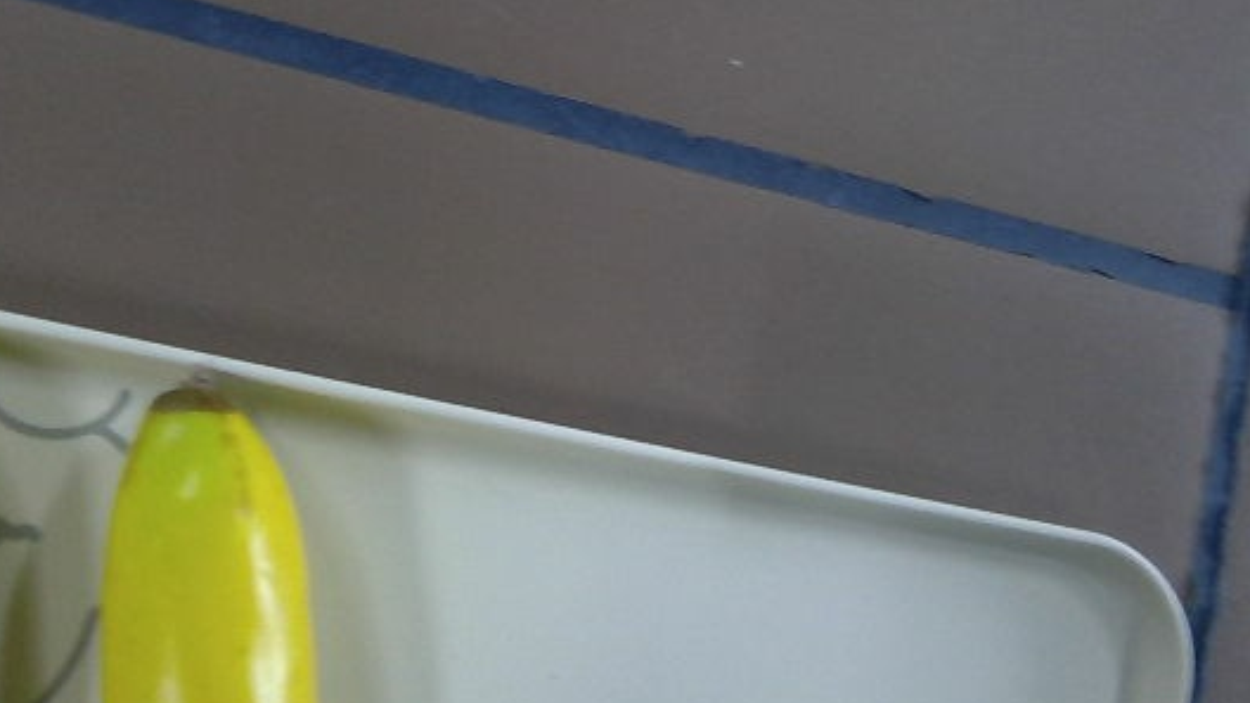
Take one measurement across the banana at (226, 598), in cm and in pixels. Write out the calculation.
Physical size ~ 3.5 cm
Edges: (102, 598), (306, 598)
Size in pixels = 306 - 102 = 204 px
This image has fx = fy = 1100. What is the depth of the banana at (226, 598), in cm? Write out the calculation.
Depth = focal length * physical size / size in pixels = 1100 * 3.5 / 204 = 18.9 cm
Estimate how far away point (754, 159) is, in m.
0.265
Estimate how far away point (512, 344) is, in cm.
24.9
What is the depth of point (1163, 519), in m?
0.277
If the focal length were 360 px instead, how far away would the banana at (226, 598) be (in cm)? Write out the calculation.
Depth = focal length * physical size / size in pixels = 360 * 3.5 / 204 = 6.2 cm
